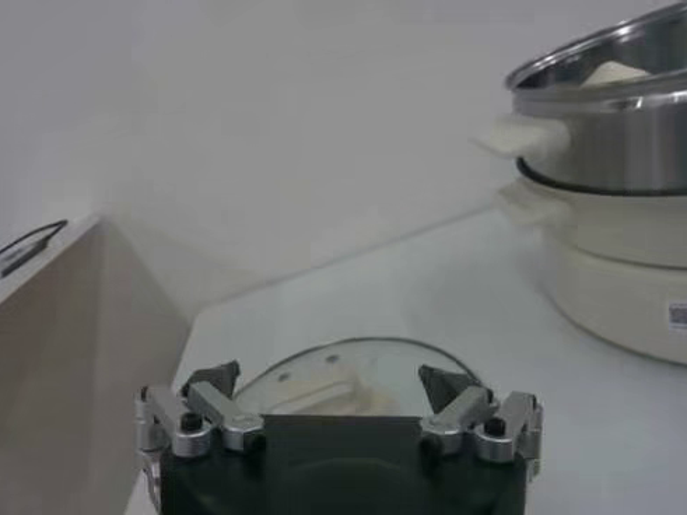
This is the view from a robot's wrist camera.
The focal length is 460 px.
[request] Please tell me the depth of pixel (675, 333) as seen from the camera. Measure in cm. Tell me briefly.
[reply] The photo places pixel (675, 333) at a depth of 34.4 centimetres.
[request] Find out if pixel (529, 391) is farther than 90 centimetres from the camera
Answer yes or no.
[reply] no
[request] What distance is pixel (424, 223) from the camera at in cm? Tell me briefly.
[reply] The camera is separated from pixel (424, 223) by 71.7 centimetres.
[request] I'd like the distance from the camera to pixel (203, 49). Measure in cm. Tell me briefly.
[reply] The z-distance from the camera to pixel (203, 49) is 59.6 centimetres.
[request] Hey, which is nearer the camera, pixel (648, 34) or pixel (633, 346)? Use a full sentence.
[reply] Comparing how far pixel (648, 34) and pixel (633, 346) are from the camera, the nearer is pixel (633, 346).
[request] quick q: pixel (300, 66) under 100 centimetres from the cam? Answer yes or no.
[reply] yes
